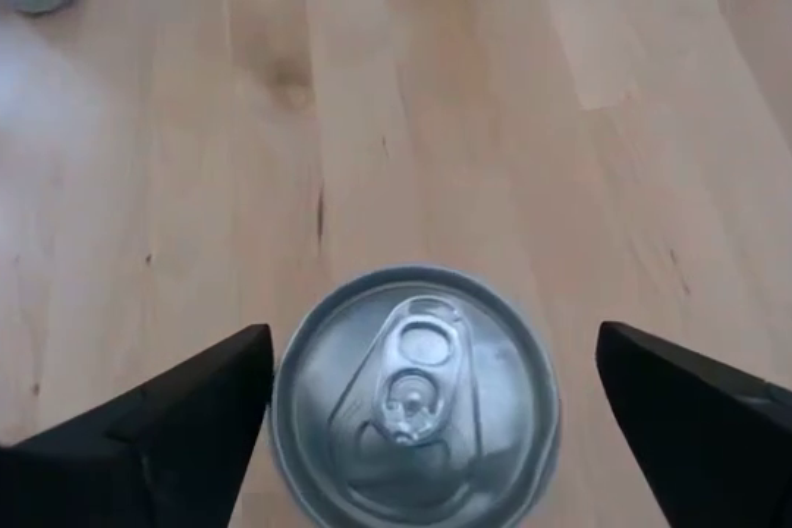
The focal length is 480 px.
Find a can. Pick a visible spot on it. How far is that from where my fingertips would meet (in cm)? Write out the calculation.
Where the fingertips would meet: at (441, 345), depth ≈ 10.9 cm
Can: at (415, 418), depth ≈ 9.3 cm
Ahead = object depth - fingertip depth = 9.3 - 10.9 = -1.6 cm
Right of the fingertips ≈ -0.7 cm
Down from the fingertips ≈ 1.2 cm
Total distance = sqrt(ahead^2 + right^2 + down^2) = sqrt((-1.6)^2 + (-0.7)^2 + 1.2^2) = 2.1 cm
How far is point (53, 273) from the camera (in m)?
0.236
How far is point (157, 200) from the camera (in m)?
0.246
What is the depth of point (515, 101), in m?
0.252
